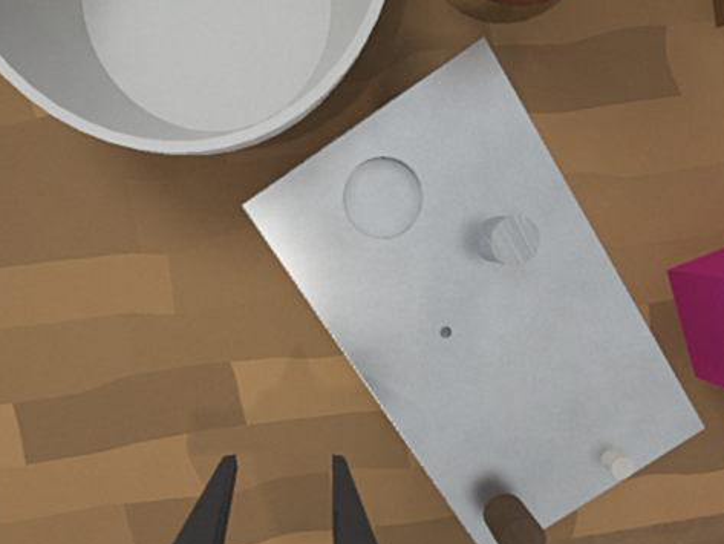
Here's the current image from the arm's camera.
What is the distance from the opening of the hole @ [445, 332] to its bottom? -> ~5 millimeters
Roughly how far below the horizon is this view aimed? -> ~82 degrees
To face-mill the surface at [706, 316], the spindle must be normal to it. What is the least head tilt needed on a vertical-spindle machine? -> ~90 degrees
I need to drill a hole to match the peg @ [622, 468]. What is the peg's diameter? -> ~8 millimeters
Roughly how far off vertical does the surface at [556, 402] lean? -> ~90 degrees
